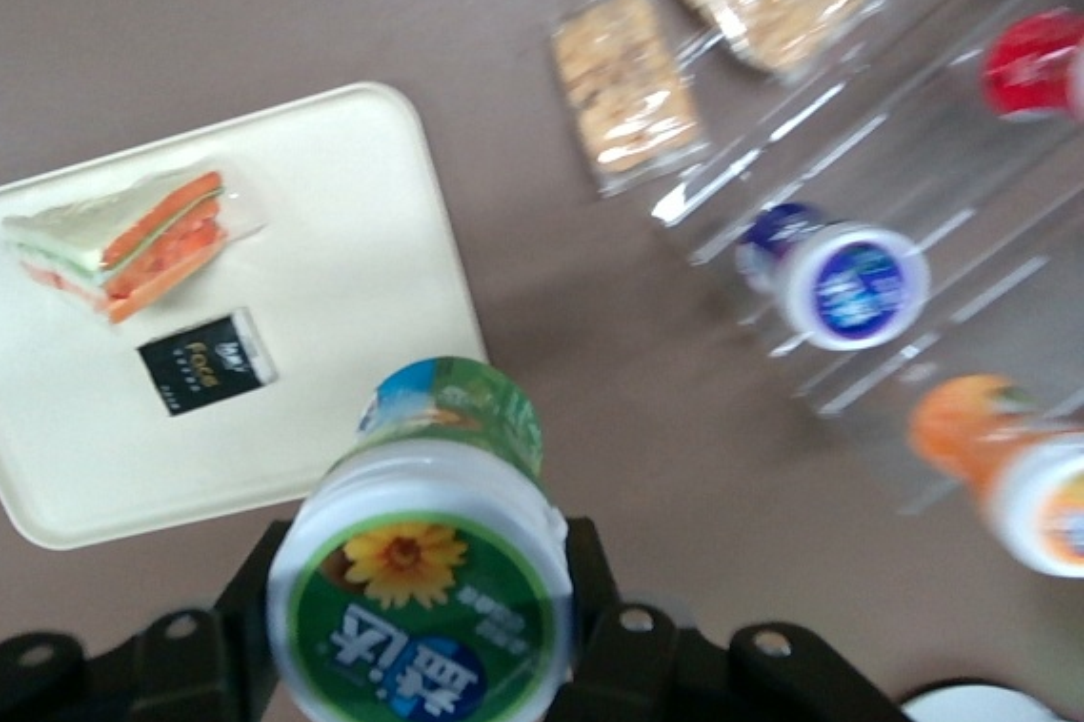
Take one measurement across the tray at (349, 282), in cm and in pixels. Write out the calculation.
Real size ≈ 27.1 cm
Edges: (139, 146), (243, 509)
Apparent size = √((243 − 139)² + (509 − 146)²) = 378 px
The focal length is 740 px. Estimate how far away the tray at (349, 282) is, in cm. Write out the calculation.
Distance from the camera = focal length × real size ÷ apparent size = 740 × 27.1 ÷ 378 = 53.1 cm
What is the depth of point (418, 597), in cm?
12.6
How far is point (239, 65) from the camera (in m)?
0.465
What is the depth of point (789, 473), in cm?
52.7
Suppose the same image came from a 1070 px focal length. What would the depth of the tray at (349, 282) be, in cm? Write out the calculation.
Distance from the camera = focal length × real size ÷ apparent size = 1070 × 27.1 ÷ 378 = 76.7 cm
